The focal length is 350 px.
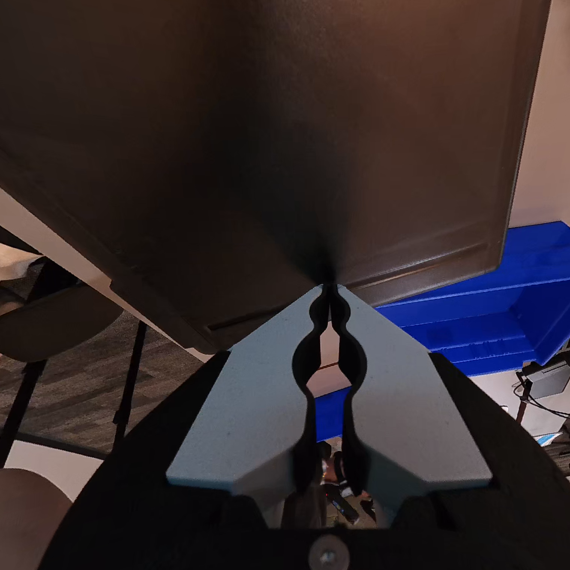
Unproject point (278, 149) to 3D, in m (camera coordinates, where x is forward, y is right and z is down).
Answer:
(0.110, 0.000, -0.040)

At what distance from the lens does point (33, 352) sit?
0.584 metres

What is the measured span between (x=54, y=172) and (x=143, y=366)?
206.5 centimetres

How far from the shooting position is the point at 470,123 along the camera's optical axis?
10.5 centimetres

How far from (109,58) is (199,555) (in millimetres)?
105

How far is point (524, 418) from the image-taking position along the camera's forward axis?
991mm

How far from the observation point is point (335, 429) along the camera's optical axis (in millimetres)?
688

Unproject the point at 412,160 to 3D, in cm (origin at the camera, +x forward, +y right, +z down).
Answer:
(11.3, 4.3, -4.0)

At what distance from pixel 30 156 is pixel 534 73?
0.470 ft

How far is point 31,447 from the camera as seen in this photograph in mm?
2481

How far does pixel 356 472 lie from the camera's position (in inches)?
2.77

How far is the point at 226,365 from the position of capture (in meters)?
0.091

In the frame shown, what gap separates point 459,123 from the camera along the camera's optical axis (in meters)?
0.105

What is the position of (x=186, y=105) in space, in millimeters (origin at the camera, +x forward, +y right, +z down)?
(101, -24, -46)

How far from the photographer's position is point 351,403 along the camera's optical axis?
76 millimetres
